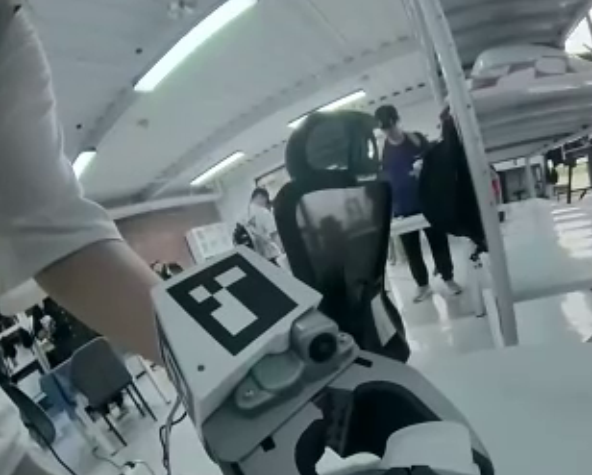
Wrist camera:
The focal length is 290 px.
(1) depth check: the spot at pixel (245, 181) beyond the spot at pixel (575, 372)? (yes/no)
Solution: yes
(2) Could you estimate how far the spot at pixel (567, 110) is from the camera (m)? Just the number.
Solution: 0.57
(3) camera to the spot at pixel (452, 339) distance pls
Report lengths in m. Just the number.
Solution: 1.50
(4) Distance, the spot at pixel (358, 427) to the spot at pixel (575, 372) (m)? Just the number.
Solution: 0.22
